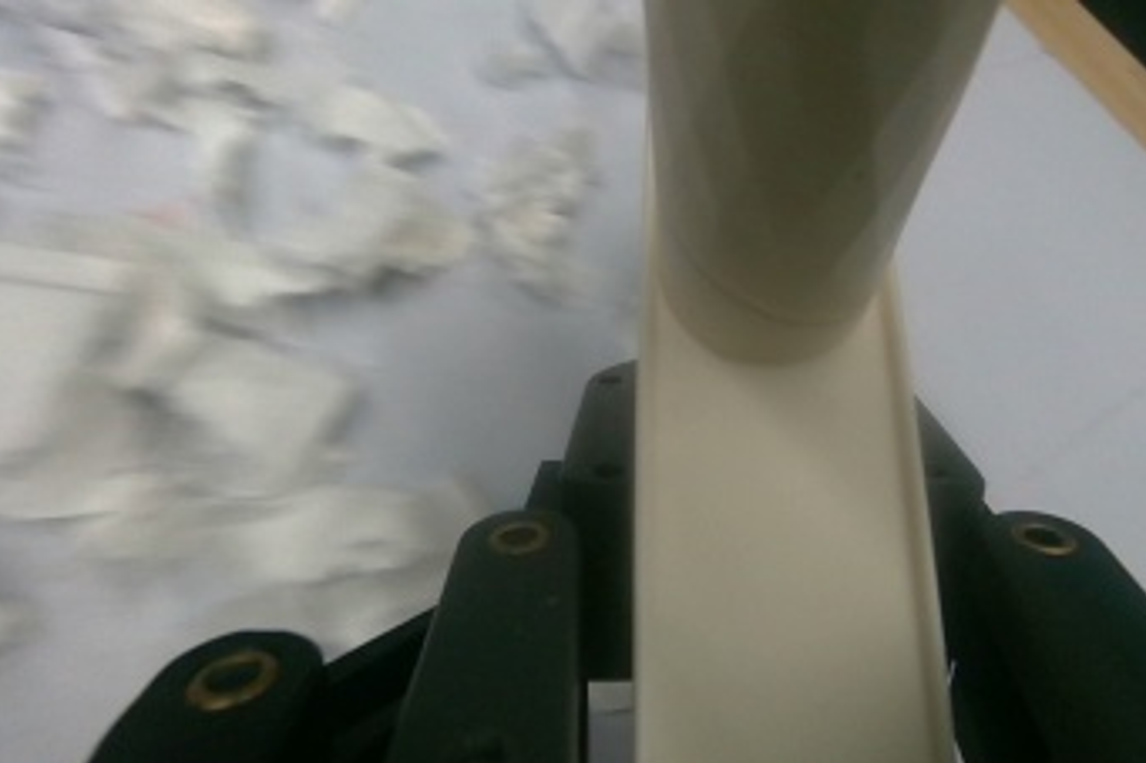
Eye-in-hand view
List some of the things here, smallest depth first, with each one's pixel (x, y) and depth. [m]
- crumpled white paper: [331, 532], 0.125 m
- crumpled white paper: [253, 421], 0.131 m
- crumpled white paper: [186, 273], 0.140 m
- crumpled white paper: [226, 139], 0.156 m
- crumpled white paper: [384, 220], 0.159 m
- crumpled white paper: [206, 75], 0.161 m
- crumpled white paper: [357, 115], 0.170 m
- crumpled white paper: [532, 196], 0.174 m
- crumpled white paper: [515, 62], 0.194 m

